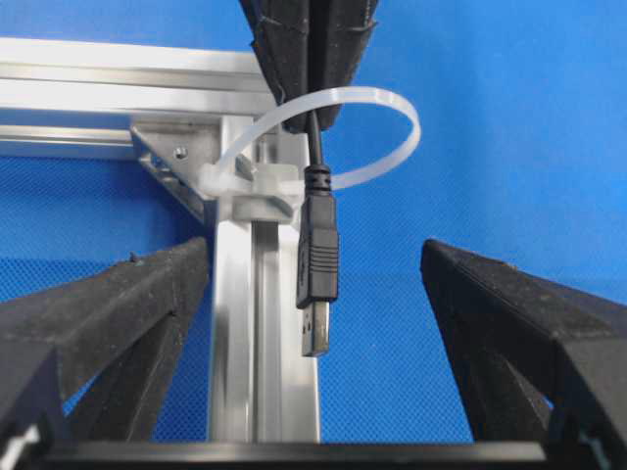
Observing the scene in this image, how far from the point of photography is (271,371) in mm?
173

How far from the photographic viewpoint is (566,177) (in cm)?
24.7

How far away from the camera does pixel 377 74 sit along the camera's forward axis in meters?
0.259

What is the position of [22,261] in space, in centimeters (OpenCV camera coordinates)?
(-9.1, 1.0, 20.1)

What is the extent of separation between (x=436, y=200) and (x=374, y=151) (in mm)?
30

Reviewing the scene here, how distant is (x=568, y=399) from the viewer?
3.19 inches

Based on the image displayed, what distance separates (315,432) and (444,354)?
6.1 centimetres

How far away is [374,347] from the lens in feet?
0.666

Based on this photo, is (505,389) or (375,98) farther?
(375,98)

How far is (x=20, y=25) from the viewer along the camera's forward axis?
0.246 m

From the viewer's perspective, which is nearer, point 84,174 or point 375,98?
point 375,98

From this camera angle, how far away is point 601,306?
0.097m

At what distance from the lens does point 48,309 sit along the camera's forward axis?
93mm

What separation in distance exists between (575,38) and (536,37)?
0.065 feet

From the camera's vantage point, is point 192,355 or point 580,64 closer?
point 192,355

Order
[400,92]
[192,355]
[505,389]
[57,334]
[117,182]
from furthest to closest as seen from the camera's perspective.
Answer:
[400,92], [117,182], [192,355], [505,389], [57,334]

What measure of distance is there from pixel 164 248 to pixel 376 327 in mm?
76

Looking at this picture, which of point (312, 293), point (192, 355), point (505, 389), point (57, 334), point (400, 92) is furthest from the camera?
point (400, 92)

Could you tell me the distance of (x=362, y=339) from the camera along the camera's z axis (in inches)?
8.01

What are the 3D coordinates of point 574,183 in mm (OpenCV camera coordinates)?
(107, -19, 246)

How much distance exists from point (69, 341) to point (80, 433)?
0.116ft

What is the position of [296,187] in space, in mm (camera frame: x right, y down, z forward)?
(-2, -13, 189)

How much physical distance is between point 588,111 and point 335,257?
17.2cm
